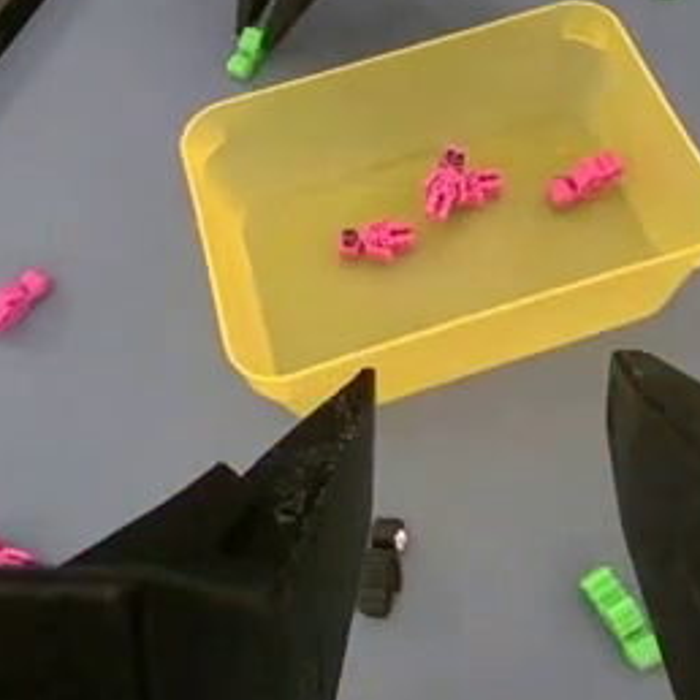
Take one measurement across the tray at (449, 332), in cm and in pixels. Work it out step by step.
Actual size ≈ 13.4 cm
Opposite edges: (408, 47), (501, 365)
Size in pixels = √((501 - 408)² + (365 - 47)²) = 331 px
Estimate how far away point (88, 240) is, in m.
0.411
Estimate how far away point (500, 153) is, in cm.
40.8
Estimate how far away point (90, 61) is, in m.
0.468
